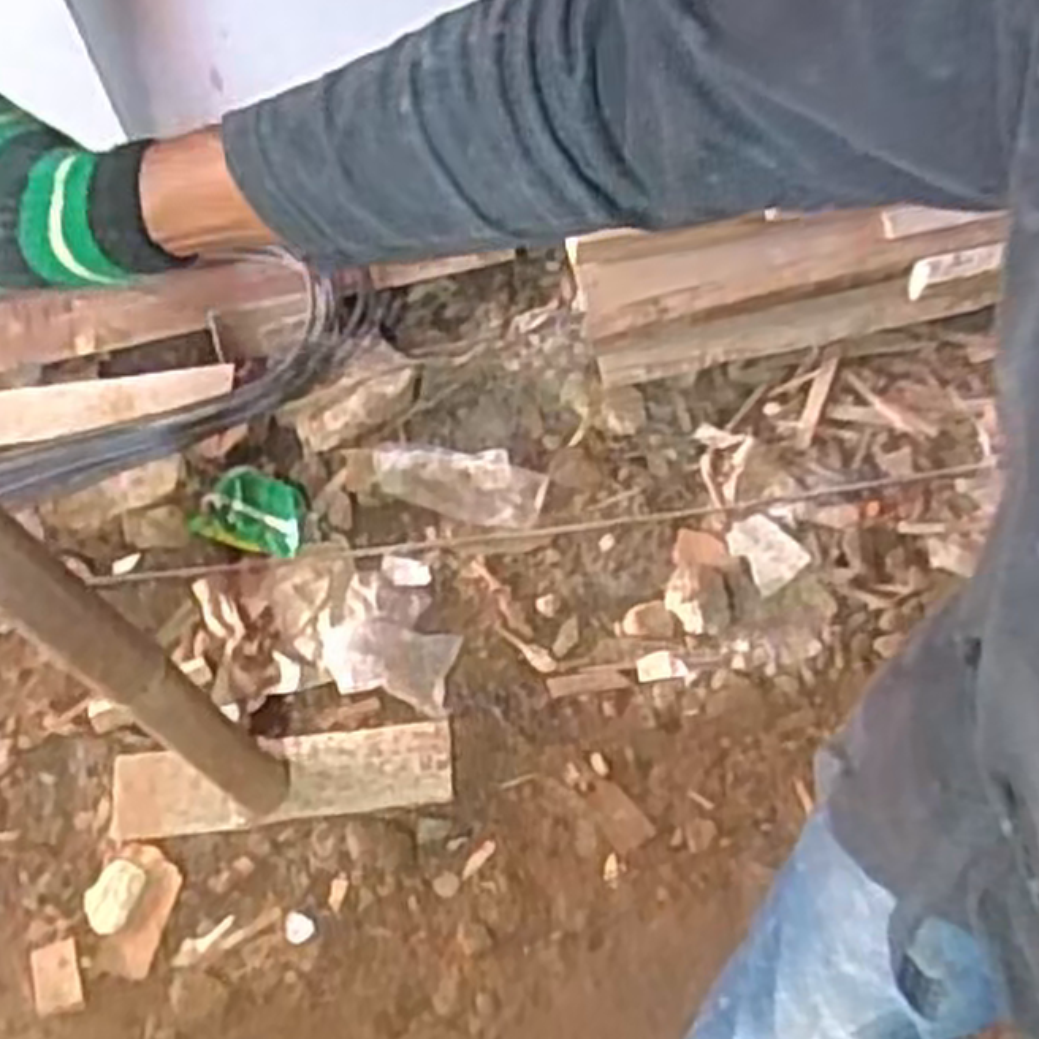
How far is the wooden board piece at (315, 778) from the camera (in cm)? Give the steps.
Opposite edges: (112, 800), (453, 763)
Physical size ≈ 39.7 cm
Size in pixels = √((453 - 112)² + (800 - 763)²) = 343 px
Focal length ≈ 1260 px
Depth = focal length × physical size / size in pixels = 1260 × 39.7 / 343 = 145.8 cm
